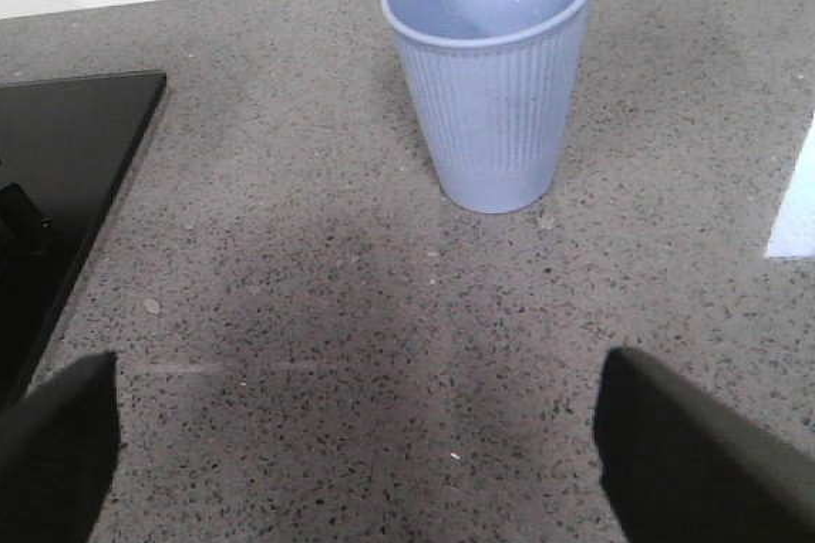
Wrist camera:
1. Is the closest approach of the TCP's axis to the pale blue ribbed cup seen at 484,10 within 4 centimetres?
no
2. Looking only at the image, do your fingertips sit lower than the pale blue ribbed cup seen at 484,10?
yes
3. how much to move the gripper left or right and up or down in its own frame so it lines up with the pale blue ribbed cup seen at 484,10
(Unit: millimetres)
right 54 millimetres, then up 47 millimetres
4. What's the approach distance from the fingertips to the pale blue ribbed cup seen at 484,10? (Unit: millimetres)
215 millimetres
